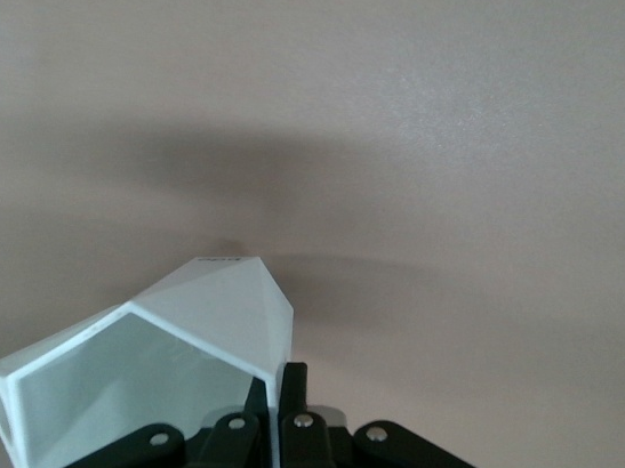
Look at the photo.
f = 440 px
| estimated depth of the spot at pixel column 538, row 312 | 25.5 centimetres |
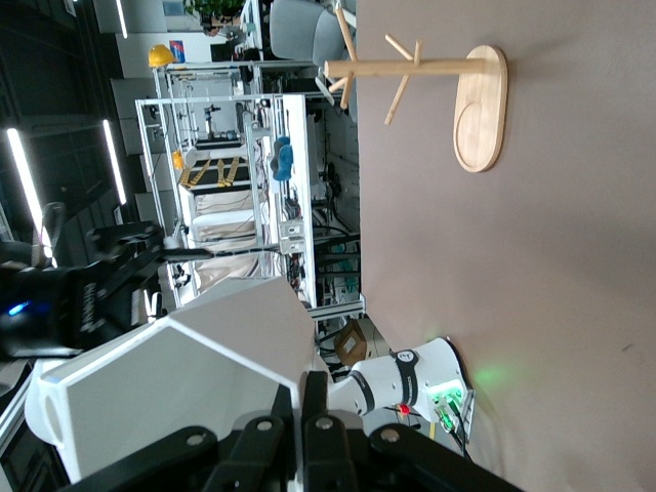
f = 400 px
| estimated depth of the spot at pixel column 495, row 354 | 80.8 centimetres |
